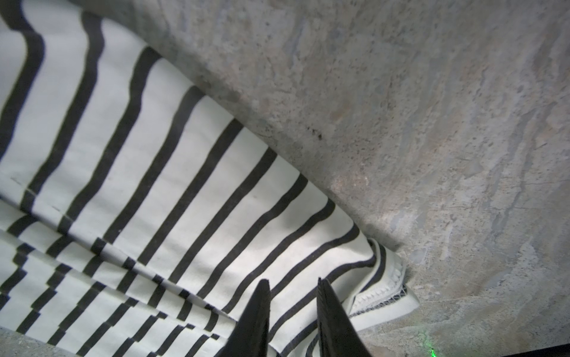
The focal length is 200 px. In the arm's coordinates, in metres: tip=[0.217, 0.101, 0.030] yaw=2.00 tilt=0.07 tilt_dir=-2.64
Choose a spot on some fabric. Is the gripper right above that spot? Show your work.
Fabric: pixel (155, 210)
Spot straight below the gripper: (290, 261)
Offset right in the picture ≈ -0.066 m
Offset up in the picture ≈ 0.030 m
Picture right, in the arm's axes = (cos(yaw), sin(yaw)) = (cos(2.00), sin(2.00)) = (-0.416, 0.909)
Picture up, in the arm's axes = (-sin(yaw), cos(yaw)) = (-0.909, -0.416)
Move = offset right × picture right + offset up × picture up = -0.066 × (-0.416, 0.909) + 0.030 × (-0.909, -0.416) = (0.000, -0.072) m
Target = tip + move = (0.217, 0.101) + (0.000, -0.072) = (0.217, 0.029) m
Distance to move = √(0.000² + (-0.072)²) = 0.072 m
Lined up (within 0.02 m)? 0.072 ≥ 0.02, so no
